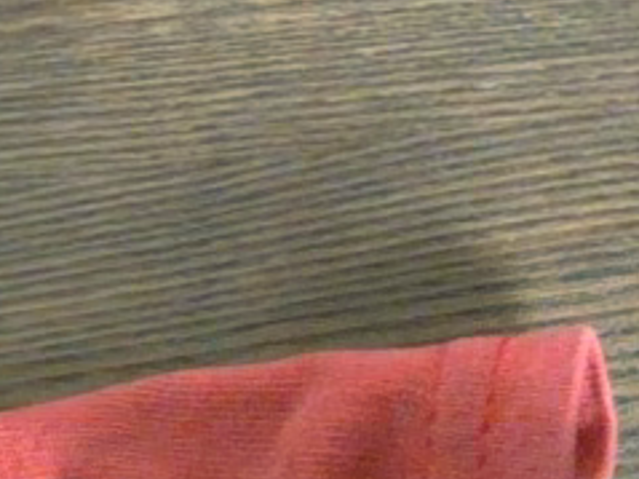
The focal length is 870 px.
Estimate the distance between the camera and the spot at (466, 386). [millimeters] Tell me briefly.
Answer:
87 millimeters from the camera.
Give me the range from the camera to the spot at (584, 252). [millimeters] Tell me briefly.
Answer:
It's roughly 110 millimeters from the lens.
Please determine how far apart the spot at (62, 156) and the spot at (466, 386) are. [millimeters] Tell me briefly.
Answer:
roughly 63 millimeters
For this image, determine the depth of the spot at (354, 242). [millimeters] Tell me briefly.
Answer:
The depth is 112 millimeters.
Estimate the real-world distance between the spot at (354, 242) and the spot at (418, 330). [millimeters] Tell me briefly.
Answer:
My estimate is 14 millimeters.
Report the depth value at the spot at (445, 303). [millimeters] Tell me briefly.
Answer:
The depth is 109 millimeters.
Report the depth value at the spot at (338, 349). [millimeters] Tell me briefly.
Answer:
Roughly 109 millimeters from the viewpoint.
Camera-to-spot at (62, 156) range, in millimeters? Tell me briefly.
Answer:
Around 116 millimeters.
